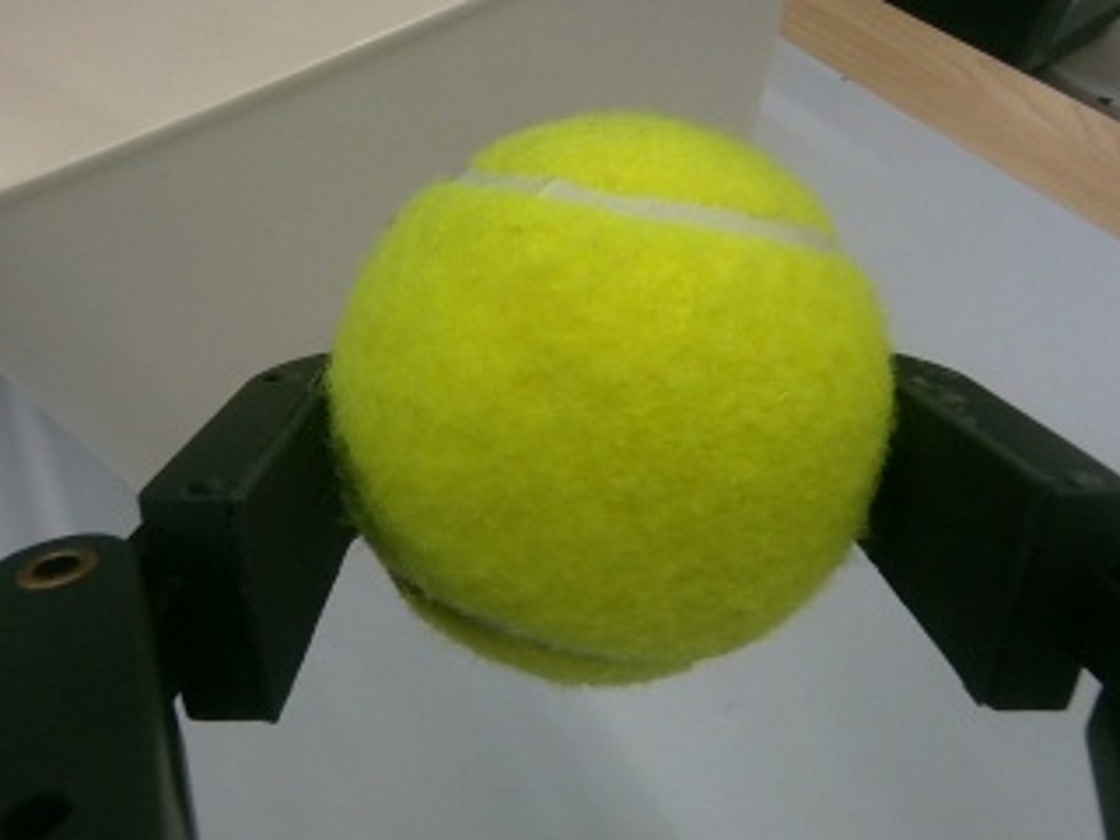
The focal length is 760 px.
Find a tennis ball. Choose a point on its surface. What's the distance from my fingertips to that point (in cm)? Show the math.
Where the fingertips would meet: pixel (604, 464), depth ~ 11.2 cm
Tennis ball: pixel (610, 362), depth ~ 7.1 cm
Ahead = object depth - fingertip depth = 7.1 - 11.2 = -4.1 cm
Right of the fingertips ~ -0.3 cm
Down from the fingertips ~ -1.2 cm
Total distance = sqrt(ahead**2 + right**2 + down**2) = sqrt((-4.1)**2 + (-0.3)**2 + (-1.2)**2) = 4.3 cm
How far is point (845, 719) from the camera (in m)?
0.211
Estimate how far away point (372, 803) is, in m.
0.207
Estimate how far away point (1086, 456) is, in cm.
7.5
